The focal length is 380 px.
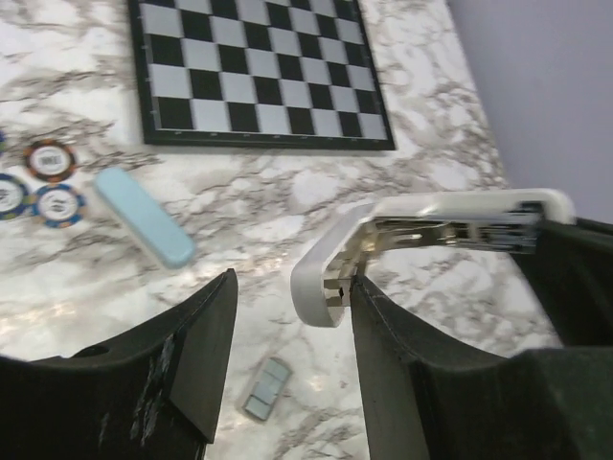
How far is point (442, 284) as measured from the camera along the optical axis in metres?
0.51

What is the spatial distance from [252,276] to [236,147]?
14.2cm

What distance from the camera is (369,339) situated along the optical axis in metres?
0.10

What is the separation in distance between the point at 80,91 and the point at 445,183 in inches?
18.75

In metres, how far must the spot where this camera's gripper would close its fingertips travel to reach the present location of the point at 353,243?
0.04

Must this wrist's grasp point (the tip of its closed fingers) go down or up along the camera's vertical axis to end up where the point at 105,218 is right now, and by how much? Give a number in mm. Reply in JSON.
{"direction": "up", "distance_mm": 33}

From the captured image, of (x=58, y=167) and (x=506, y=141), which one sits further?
(x=506, y=141)

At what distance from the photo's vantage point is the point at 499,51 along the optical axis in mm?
669

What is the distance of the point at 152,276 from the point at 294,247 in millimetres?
150

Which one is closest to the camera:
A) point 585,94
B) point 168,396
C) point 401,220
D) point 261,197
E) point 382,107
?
point 168,396

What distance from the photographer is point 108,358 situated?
66 mm

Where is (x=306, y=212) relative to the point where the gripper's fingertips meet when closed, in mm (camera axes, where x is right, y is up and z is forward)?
(4, 45, 289)

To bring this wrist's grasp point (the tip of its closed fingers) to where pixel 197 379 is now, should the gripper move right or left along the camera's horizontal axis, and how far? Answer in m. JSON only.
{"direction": "left", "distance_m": 0.022}

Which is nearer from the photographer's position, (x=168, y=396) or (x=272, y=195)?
(x=168, y=396)

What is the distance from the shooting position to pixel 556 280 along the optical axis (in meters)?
0.17

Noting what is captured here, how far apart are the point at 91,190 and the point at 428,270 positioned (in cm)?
40.5

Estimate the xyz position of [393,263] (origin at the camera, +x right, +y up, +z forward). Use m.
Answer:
(0.107, -0.036, 0.479)

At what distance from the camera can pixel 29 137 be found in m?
0.32

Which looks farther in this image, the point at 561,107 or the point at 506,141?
the point at 506,141

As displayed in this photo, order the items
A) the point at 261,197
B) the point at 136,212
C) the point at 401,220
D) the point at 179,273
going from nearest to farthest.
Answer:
the point at 401,220 → the point at 136,212 → the point at 179,273 → the point at 261,197

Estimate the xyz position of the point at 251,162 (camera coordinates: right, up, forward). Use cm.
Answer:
(-6.4, 8.1, 42.0)

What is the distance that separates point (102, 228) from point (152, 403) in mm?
310

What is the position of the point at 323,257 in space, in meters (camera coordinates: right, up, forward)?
(0.006, -0.010, 0.165)

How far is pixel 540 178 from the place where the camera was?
63.9 centimetres

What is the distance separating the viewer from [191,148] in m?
0.39

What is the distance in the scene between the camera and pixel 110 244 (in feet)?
1.09

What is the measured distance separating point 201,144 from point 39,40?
6.73 inches
